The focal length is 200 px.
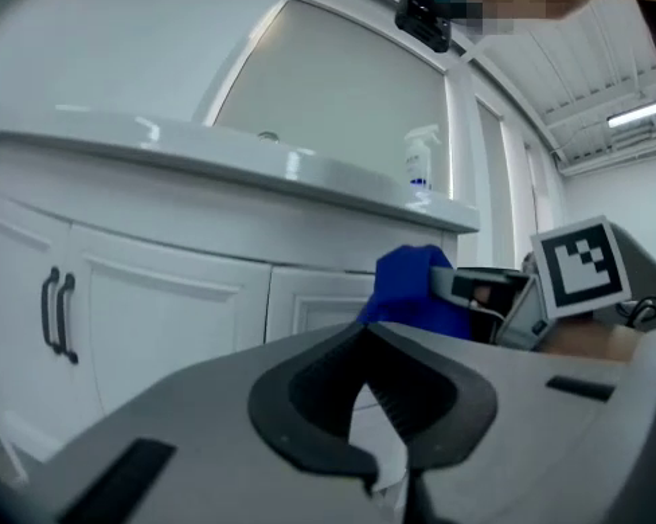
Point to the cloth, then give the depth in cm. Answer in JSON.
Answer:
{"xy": [407, 284], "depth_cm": 19.0}

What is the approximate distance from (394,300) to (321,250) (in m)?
0.133

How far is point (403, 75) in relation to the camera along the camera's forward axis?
1094 millimetres

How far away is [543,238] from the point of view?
0.325 ft

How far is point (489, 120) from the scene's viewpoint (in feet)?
4.803

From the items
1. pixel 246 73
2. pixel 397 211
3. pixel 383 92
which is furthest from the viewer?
pixel 383 92

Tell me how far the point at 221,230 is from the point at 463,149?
5.469 ft

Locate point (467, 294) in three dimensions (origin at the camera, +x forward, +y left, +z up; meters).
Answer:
(0.159, -0.124, -0.034)

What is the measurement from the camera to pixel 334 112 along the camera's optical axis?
945 mm

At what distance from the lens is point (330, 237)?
0.291 metres

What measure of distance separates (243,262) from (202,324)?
98 millimetres

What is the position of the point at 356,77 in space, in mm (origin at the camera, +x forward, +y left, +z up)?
(978, -143, 1186)

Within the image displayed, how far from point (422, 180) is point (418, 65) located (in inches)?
70.56

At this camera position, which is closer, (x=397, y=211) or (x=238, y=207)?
(x=238, y=207)

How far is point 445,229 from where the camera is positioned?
350mm

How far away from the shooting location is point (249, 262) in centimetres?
26.0

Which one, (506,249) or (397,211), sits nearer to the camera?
(397,211)

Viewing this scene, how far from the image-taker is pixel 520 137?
5.032ft
